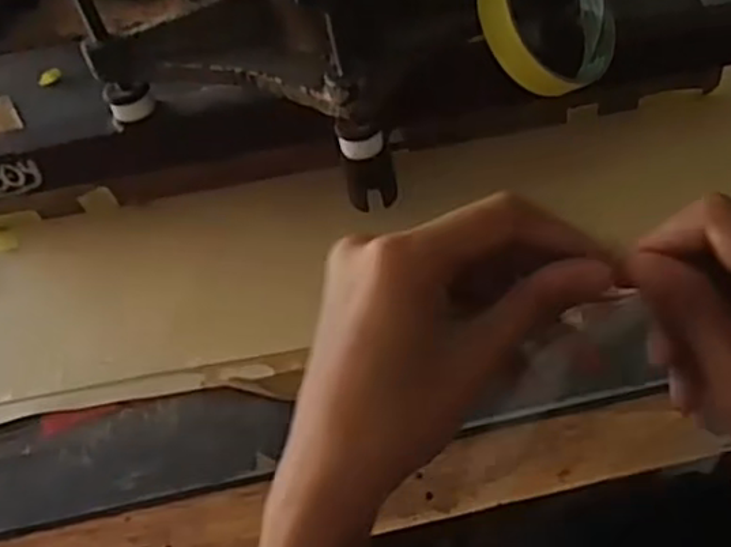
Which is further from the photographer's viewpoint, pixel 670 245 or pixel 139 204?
pixel 139 204

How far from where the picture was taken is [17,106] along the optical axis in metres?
0.589

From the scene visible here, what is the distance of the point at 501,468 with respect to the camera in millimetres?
353

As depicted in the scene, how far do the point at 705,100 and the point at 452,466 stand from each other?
0.950 ft

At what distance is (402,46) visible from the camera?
0.383 m

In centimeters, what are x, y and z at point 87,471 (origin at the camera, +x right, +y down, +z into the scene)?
(-12.3, 8.8, 38.9)

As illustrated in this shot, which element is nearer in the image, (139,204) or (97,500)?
(97,500)

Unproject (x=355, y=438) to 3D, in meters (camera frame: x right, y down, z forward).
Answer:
(-0.001, 0.048, 0.242)

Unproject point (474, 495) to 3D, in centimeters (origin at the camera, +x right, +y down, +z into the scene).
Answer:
(4.9, 9.5, 34.9)

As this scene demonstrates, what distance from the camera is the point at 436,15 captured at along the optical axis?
396mm

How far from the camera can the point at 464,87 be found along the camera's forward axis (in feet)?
1.556

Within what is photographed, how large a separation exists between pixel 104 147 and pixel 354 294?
10.27 inches

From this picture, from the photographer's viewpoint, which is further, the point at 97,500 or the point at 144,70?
the point at 144,70

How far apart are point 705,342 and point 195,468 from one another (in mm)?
240

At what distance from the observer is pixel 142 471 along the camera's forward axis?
384 millimetres

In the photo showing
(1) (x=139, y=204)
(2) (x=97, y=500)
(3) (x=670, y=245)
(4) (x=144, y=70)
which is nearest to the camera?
(3) (x=670, y=245)

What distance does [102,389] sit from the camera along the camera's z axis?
16.23 inches

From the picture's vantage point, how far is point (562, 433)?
35.6 centimetres

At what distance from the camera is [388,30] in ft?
1.257

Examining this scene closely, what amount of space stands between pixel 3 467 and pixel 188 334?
0.098 m

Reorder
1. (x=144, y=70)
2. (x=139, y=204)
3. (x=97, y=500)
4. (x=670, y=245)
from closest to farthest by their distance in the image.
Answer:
(x=670, y=245), (x=97, y=500), (x=144, y=70), (x=139, y=204)

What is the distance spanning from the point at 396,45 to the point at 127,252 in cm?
19.9

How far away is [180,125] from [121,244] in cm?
7.7
